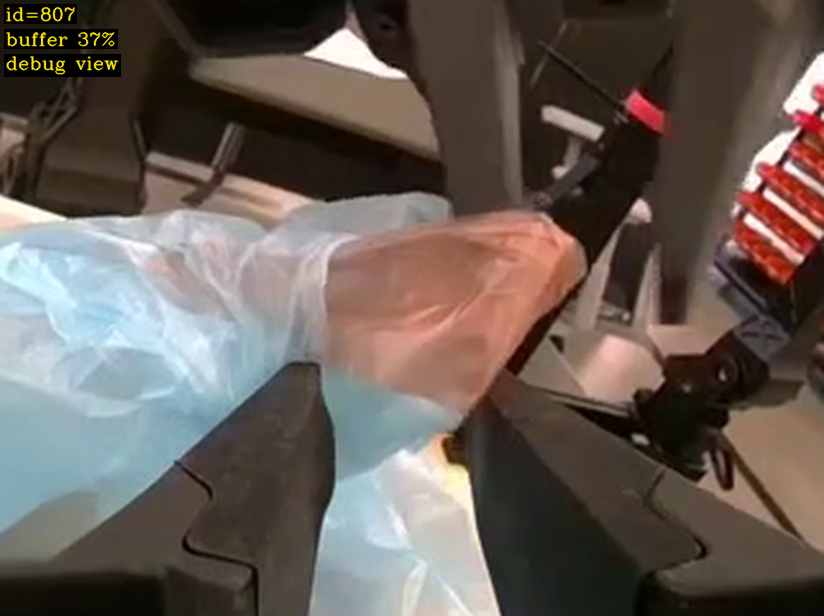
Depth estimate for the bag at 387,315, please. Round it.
Depth: 0.11 m.
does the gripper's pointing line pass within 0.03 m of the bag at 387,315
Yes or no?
yes
